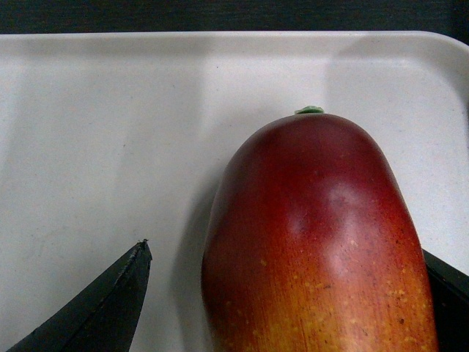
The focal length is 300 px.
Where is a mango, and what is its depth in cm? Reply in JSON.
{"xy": [319, 243], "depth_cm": 6.6}
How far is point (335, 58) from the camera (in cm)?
12.5
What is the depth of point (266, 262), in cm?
6.8
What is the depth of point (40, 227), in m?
0.126
